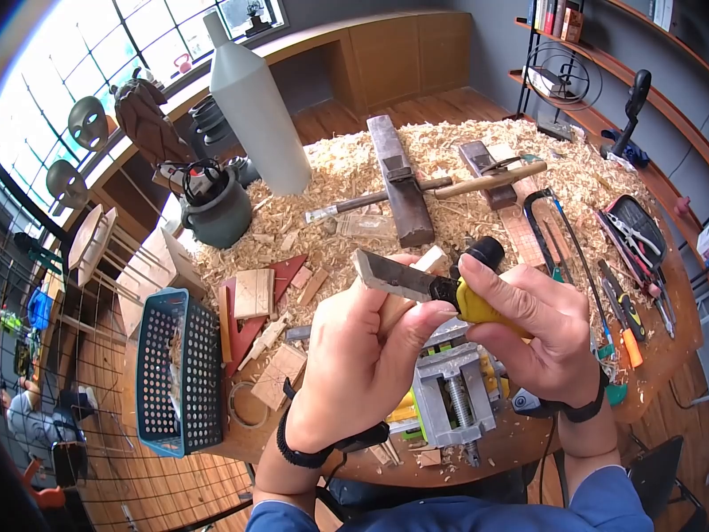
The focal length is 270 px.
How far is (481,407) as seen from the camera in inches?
10.44

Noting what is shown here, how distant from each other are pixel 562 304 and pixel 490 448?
1.052 feet

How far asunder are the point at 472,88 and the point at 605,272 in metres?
2.343

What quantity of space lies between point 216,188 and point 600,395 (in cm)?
64.7

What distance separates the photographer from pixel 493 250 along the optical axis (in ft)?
1.261

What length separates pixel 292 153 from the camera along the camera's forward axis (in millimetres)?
523

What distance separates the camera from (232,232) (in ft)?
1.694

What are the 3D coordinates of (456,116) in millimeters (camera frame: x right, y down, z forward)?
(814, -1248, 1880)

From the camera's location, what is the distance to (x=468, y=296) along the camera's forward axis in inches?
5.99

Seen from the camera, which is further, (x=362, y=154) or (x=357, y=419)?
(x=362, y=154)

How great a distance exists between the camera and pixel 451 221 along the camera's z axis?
0.475m

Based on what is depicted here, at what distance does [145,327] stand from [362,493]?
51.4cm

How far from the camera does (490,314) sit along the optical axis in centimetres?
15.7

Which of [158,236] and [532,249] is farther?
[158,236]

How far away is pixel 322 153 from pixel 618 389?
0.822 metres

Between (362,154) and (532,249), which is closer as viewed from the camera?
(532,249)

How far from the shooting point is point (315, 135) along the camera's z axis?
6.554 feet

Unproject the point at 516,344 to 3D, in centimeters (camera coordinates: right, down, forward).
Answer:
(10.7, 5.2, 15.2)

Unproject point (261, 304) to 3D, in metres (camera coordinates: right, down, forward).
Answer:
(-0.167, 0.067, 0.466)

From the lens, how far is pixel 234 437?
15.21 inches

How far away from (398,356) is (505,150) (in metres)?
0.631

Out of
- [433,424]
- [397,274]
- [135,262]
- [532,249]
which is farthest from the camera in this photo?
[135,262]

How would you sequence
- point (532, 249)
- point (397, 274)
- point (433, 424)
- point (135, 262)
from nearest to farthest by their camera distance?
point (397, 274) < point (433, 424) < point (532, 249) < point (135, 262)
